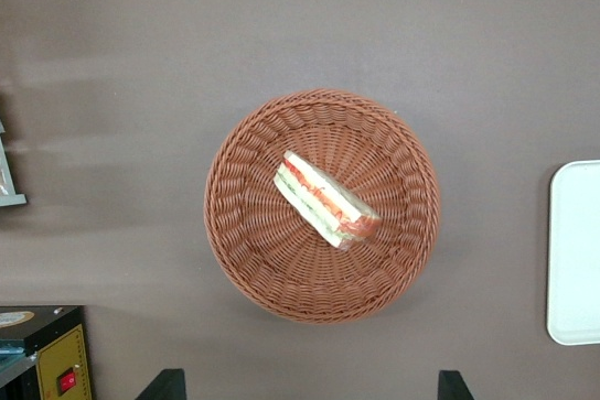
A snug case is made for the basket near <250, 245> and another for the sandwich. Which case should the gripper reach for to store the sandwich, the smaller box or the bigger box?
the smaller box
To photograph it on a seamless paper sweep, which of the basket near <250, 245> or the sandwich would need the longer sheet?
the basket
